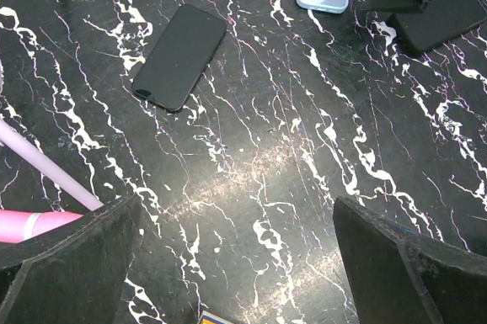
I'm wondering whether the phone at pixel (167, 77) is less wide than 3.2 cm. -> No
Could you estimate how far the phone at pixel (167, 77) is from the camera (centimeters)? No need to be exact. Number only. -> 42
